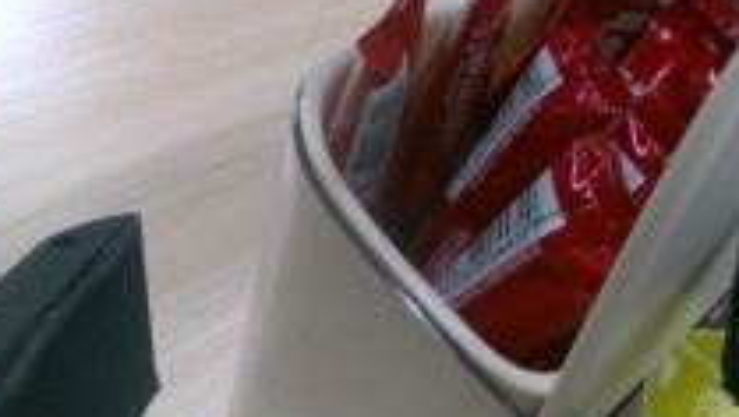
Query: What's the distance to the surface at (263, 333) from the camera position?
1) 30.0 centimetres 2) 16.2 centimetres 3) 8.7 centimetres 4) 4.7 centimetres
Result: 2)
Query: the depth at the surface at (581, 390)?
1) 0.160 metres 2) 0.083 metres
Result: 2)
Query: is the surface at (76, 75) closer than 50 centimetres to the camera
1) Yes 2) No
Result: 1)
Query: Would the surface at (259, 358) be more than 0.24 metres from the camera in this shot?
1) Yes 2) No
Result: 2)
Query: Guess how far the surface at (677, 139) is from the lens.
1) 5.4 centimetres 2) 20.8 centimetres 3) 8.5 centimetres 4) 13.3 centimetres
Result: 4)
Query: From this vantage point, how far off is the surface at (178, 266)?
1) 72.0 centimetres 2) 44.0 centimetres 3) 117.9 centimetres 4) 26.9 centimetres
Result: 4)
